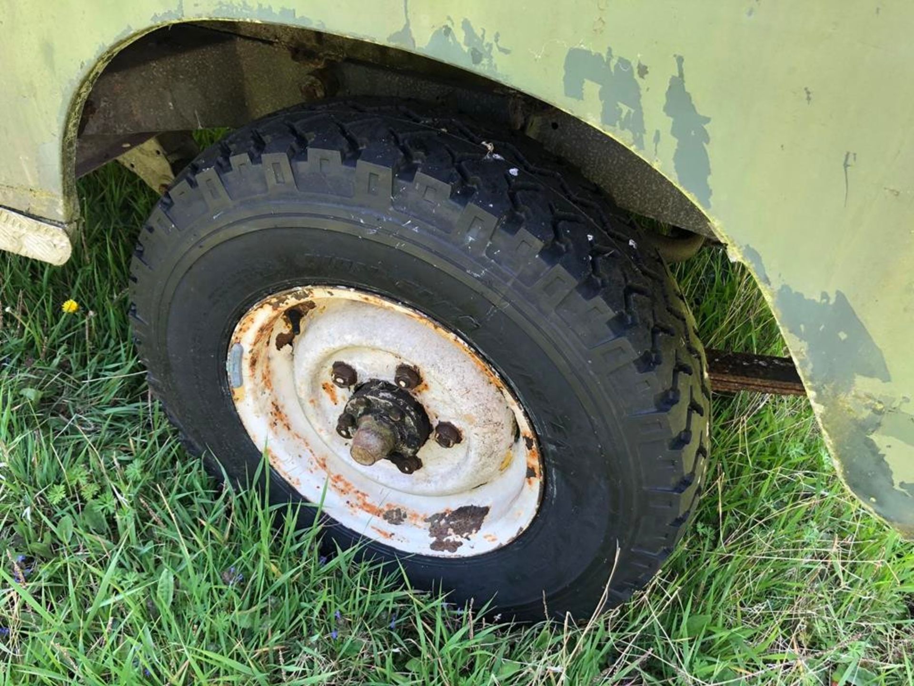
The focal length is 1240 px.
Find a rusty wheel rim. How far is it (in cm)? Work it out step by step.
Position in the image: (388, 470)
Endpoints: (240, 319), (528, 522)
Apparent size = sqrt((528 - 240)^2 + (522 - 319)^2) = 352 px
Physical size ≈ 45.0 cm
Depth = focal length * physical size / apparent size = 1240 * 45.0 / 352 = 158.5 cm
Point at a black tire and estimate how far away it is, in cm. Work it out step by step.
Position in the image: (473, 284)
Endpoints: (190, 165), (697, 476)
Apparent size = sqrt((697 - 190)^2 + (476 - 165)^2) = 595 px
Physical size ≈ 66.7 cm
Depth = focal length * physical size / apparent size = 1240 * 66.7 / 595 = 139.0 cm
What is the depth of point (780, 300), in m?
1.168
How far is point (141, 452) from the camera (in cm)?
174.5
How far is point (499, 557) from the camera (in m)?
1.564
